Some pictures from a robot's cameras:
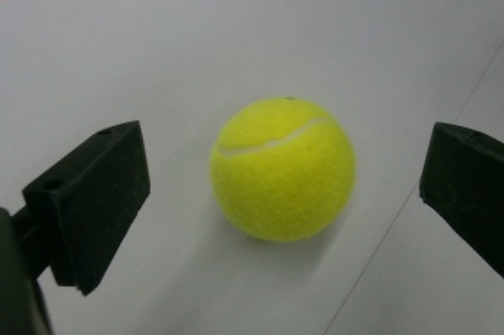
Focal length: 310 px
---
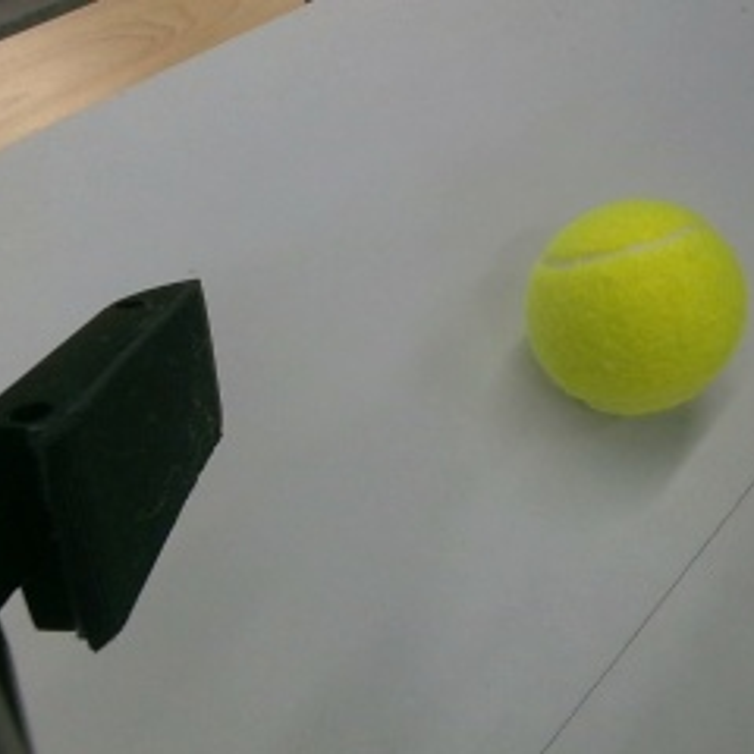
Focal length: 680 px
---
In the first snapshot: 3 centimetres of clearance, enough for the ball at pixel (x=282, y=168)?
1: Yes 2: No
2

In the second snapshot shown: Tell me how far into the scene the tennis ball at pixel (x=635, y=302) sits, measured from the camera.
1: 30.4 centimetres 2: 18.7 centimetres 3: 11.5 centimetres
2

